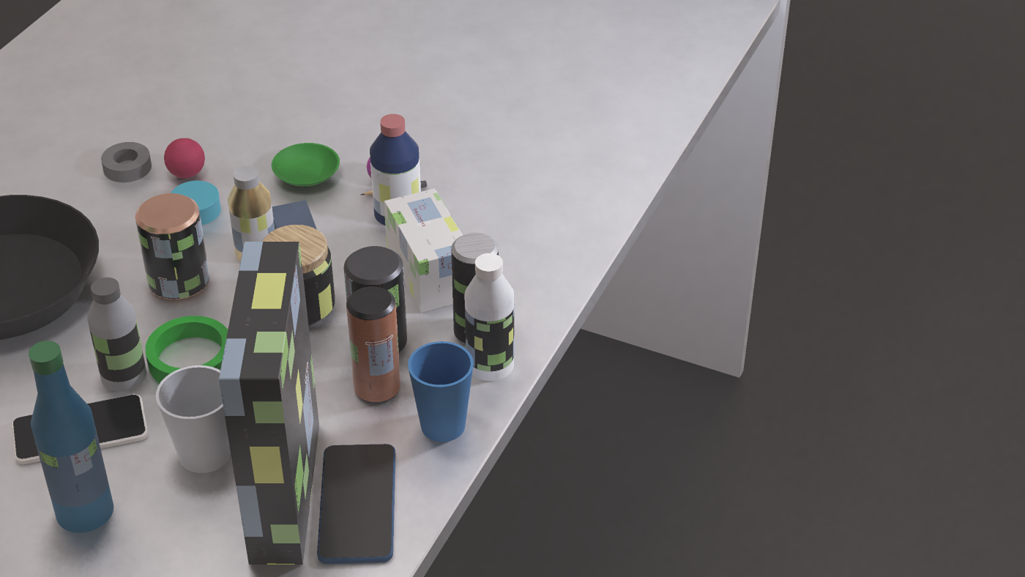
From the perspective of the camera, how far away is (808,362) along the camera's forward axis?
3.079 m

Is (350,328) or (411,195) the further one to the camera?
(411,195)

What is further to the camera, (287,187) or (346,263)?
(287,187)

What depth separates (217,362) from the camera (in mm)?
1906

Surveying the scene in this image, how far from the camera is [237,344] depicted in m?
1.577

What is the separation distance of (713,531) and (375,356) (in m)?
1.103

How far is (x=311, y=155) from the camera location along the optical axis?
222.2 centimetres

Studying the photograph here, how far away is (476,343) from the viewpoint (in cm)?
188.5

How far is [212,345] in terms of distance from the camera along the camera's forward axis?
1.961m

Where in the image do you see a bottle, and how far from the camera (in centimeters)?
(393, 164), 205.7 centimeters

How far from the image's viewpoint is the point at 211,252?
2087 millimetres

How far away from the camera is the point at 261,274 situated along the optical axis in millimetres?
1651

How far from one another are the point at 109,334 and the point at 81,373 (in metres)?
0.105

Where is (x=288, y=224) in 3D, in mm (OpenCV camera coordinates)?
(-276, -79, 2088)

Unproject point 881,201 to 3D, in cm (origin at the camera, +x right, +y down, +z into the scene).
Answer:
(74.7, -17.6, 342.8)

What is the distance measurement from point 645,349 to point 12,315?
4.562 ft

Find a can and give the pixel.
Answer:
[173,246]

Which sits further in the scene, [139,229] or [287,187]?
[287,187]

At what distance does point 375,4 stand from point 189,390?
0.889 metres
